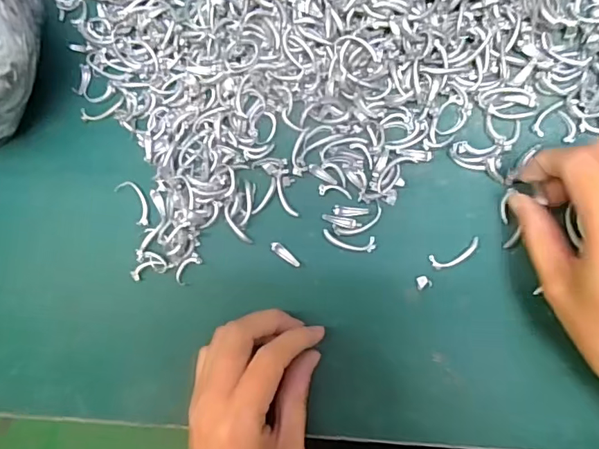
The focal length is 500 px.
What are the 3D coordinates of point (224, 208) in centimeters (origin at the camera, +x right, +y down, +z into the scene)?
(-4.6, -1.0, 30.1)

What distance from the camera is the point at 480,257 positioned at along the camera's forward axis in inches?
11.57

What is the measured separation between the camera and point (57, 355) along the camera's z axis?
0.308 metres

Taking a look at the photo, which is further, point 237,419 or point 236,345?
point 236,345

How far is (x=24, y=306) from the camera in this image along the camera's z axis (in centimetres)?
31.0

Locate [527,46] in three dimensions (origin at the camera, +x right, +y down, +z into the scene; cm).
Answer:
(12.9, -10.2, 29.8)

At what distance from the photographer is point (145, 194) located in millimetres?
306

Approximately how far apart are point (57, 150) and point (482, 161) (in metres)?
0.261

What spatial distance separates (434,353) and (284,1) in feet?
0.737

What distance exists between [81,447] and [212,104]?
0.959m

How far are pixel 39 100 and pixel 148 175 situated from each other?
0.094 meters

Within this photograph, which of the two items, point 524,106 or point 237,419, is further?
point 524,106

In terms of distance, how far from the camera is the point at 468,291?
11.53 inches

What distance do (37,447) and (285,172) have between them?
3.323ft

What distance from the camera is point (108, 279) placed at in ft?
1.005

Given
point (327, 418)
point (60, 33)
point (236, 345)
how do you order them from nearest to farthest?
1. point (236, 345)
2. point (327, 418)
3. point (60, 33)

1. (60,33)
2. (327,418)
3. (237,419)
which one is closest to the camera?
(237,419)

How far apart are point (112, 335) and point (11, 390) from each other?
75 millimetres

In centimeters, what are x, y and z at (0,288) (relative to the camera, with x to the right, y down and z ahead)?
(-19.3, 4.1, 31.1)

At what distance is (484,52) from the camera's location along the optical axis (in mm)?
297

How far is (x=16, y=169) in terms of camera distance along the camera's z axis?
0.314m

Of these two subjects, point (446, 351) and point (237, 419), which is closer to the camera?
point (237, 419)

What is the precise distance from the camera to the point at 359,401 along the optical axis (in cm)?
28.6
